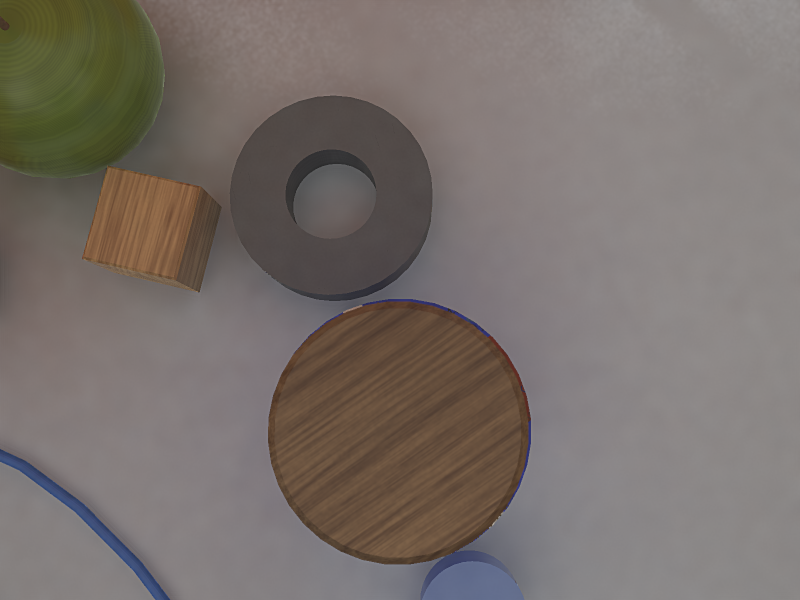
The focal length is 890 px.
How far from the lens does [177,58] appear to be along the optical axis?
34.0cm

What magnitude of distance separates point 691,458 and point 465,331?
13.8 centimetres

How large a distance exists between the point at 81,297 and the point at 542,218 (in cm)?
17.3

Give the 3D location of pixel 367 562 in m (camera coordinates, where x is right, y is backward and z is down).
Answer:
(-0.011, -0.316, 0.093)

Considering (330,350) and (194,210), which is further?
(194,210)

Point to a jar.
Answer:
(399, 431)

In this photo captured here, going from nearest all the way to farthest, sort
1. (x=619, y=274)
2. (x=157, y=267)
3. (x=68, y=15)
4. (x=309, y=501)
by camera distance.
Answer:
(x=309, y=501) → (x=68, y=15) → (x=157, y=267) → (x=619, y=274)

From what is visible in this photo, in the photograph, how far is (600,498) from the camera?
12.45 inches

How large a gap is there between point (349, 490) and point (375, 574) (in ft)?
0.359

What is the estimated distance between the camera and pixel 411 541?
216 millimetres

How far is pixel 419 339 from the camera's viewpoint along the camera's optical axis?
8.74 inches

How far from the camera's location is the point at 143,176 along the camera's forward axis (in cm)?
30.1

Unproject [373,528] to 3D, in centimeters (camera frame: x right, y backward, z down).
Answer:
(-0.6, -21.7, 5.6)

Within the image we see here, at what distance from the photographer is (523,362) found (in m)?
0.323

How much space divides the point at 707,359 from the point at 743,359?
0.50 inches

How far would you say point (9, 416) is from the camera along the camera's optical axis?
1.067 feet

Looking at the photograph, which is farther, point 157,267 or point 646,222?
point 646,222

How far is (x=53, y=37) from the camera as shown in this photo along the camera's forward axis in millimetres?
272
